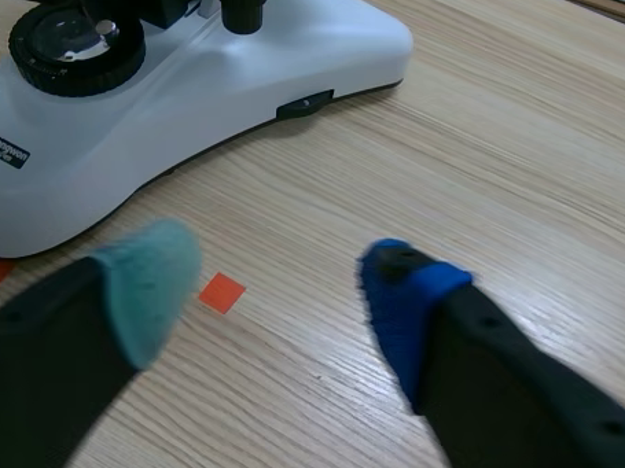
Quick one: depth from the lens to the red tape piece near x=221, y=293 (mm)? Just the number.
299
